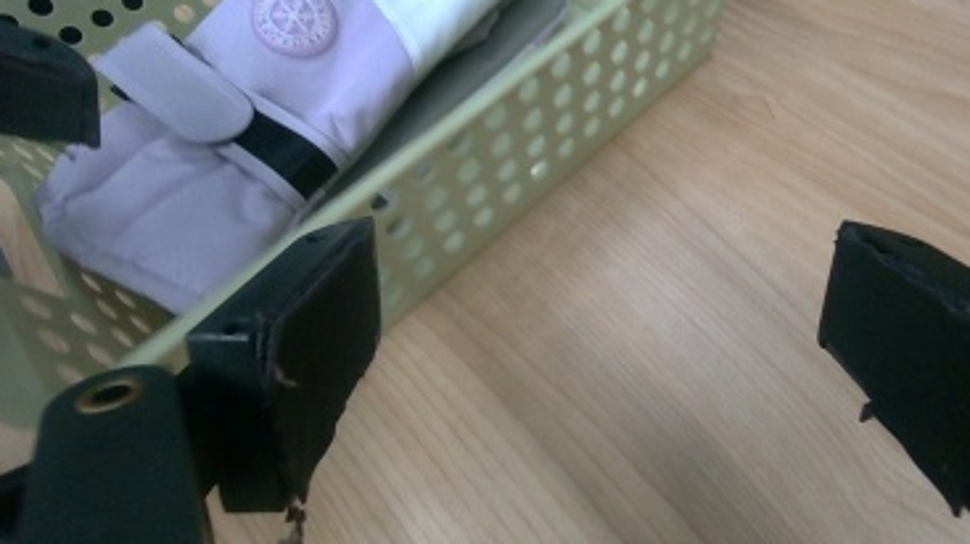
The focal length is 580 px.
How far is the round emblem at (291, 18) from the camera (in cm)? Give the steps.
Real size ~ 2.9 cm
Edges: (252, 18), (334, 18)
Size in the image = 334 - 252 = 82 px
Depth = focal length * real size / size in the image = 580 * 2.9 / 82 = 20.5 cm
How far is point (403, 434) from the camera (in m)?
0.203
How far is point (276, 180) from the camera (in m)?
0.190
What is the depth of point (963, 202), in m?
0.228
